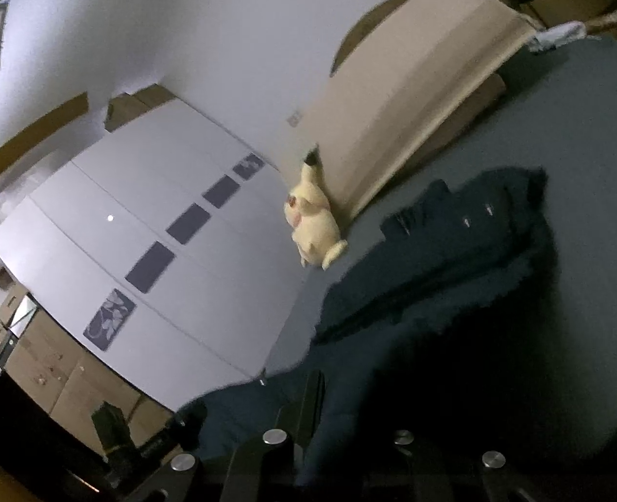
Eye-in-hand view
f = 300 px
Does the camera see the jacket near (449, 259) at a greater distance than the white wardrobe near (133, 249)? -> No.
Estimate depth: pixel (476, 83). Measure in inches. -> Roughly 22 inches.
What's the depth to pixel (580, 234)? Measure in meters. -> It's roughly 0.22 meters from the lens.
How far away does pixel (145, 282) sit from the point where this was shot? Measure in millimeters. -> 1478 millimeters or so.
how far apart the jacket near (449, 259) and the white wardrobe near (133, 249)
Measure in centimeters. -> Somewhere around 168 centimeters.
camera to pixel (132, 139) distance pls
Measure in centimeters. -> I'd say 177 centimeters.
